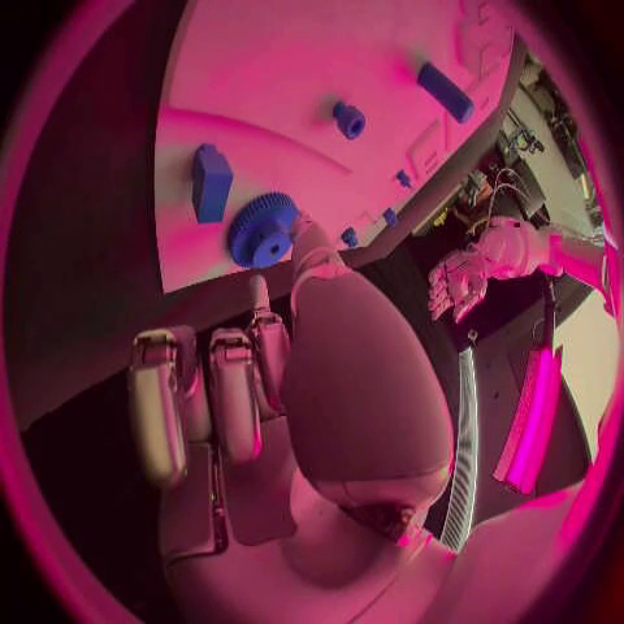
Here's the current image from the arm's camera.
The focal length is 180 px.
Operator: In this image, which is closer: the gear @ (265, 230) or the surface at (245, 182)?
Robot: The surface at (245, 182)
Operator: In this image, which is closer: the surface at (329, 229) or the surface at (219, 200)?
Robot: The surface at (219, 200)
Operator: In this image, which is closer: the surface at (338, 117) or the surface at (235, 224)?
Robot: The surface at (338, 117)
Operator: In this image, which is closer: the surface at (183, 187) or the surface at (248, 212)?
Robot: The surface at (183, 187)
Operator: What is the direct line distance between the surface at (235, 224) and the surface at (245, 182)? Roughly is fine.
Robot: Roughly 1 inch
